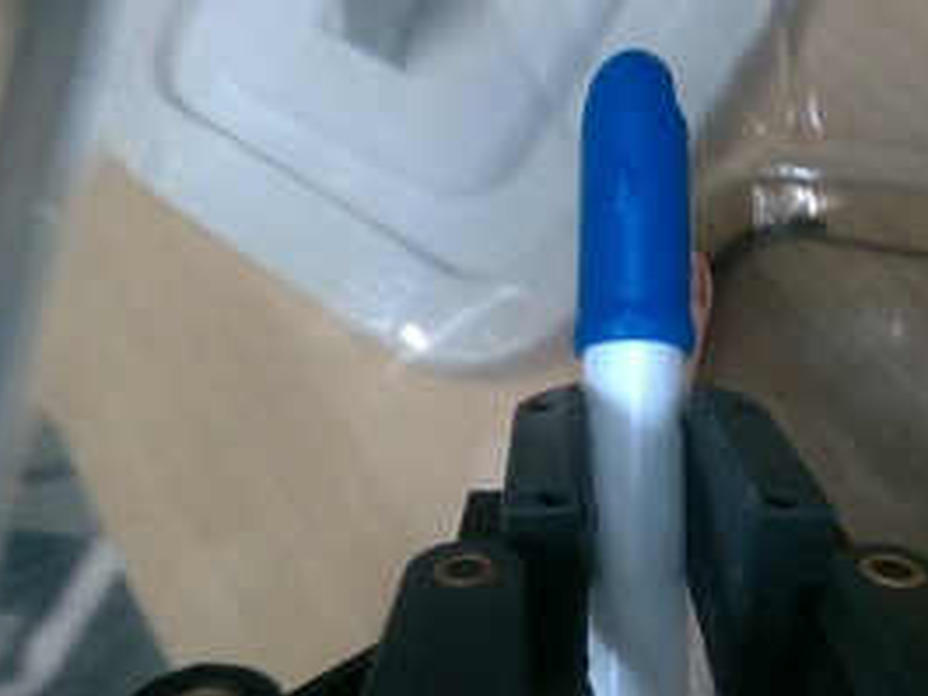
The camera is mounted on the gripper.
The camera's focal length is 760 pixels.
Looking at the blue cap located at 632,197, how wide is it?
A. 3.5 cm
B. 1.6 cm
B
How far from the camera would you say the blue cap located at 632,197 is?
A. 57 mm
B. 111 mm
B
